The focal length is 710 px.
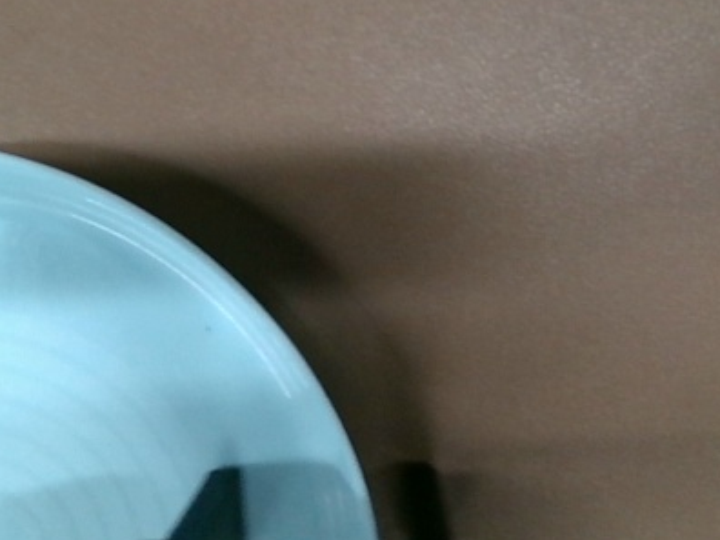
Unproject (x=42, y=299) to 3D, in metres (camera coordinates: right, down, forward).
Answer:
(-0.062, 0.006, 0.138)

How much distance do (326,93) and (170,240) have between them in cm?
4.3

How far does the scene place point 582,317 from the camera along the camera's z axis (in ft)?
0.477

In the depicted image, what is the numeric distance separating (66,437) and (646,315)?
4.77 inches

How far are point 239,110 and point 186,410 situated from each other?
0.200 ft

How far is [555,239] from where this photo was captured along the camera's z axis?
0.143m

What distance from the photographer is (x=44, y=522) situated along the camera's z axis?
0.147 m

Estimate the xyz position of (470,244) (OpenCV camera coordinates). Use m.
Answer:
(0.023, -0.005, 0.144)

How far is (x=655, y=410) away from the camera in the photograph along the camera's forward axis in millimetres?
148

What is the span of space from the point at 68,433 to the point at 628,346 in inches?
4.57

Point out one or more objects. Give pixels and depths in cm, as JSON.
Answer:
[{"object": "plate", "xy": [20, 391], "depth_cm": 14.2}]

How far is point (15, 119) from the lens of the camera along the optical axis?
0.143 metres

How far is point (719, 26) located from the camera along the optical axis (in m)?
0.135

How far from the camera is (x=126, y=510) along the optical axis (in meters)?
0.146

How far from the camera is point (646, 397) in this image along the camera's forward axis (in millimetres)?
148
